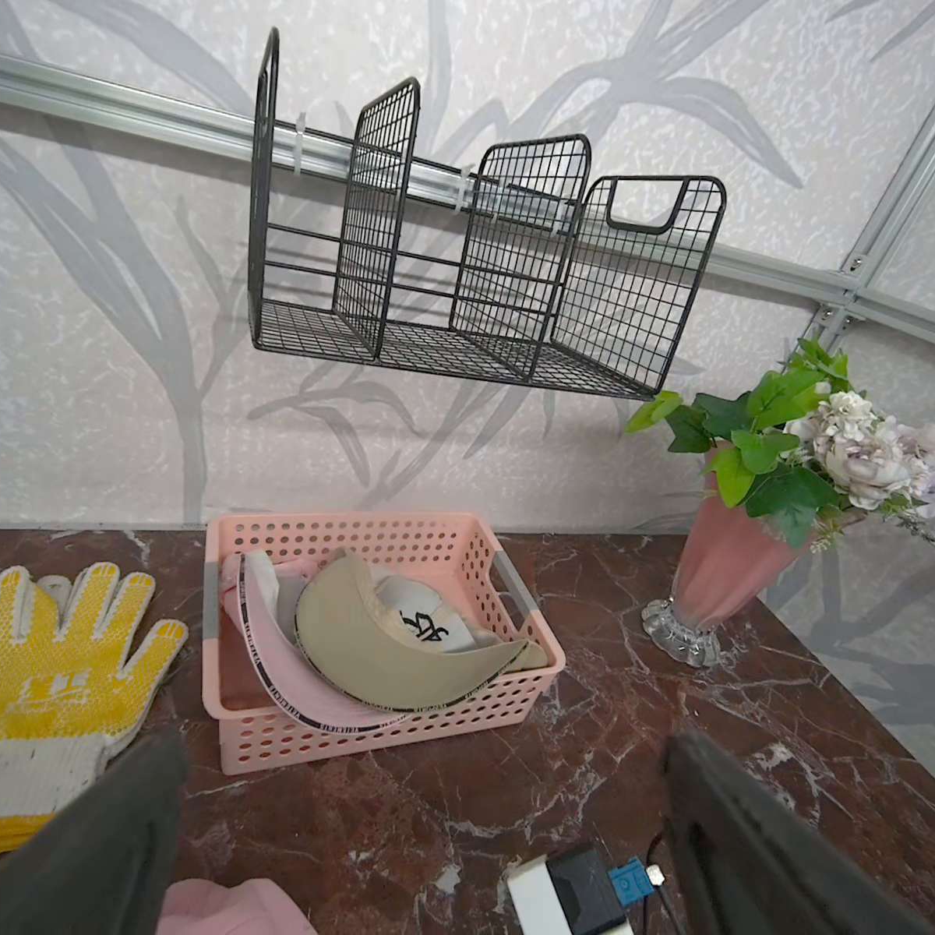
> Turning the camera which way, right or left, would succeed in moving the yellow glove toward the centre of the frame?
Left
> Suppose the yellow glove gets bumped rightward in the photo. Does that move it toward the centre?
Yes
